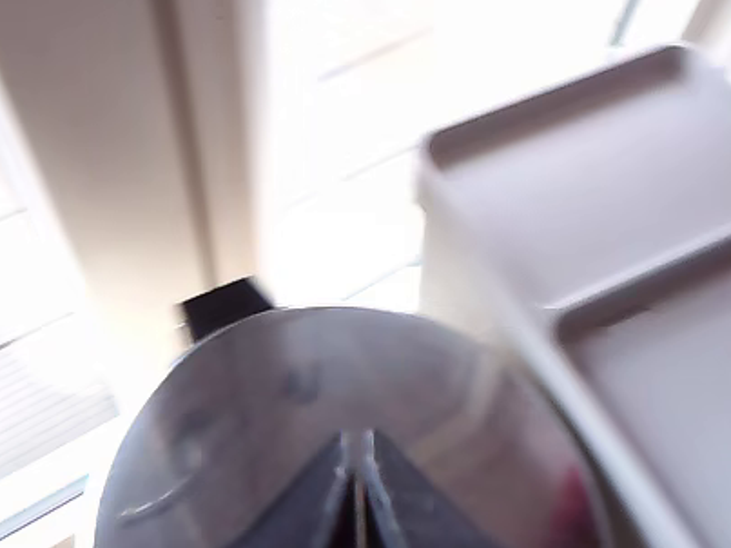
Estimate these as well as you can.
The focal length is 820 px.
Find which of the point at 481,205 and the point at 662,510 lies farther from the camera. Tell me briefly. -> The point at 481,205 lies farther out.
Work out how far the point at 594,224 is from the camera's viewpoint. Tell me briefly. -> Estimated at 552 mm.
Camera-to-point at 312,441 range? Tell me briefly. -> 475 mm.
